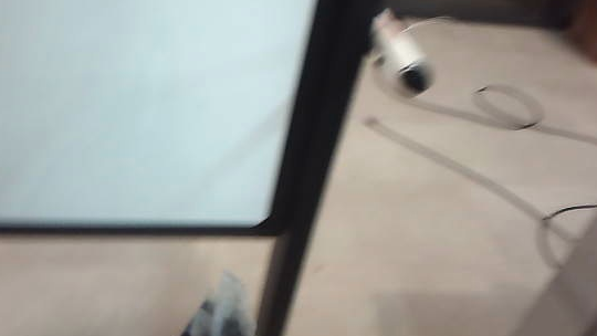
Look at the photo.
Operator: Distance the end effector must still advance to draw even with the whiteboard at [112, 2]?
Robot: 20.7 centimetres.
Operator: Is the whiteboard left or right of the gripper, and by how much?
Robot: Left: 8.0 centimetres.
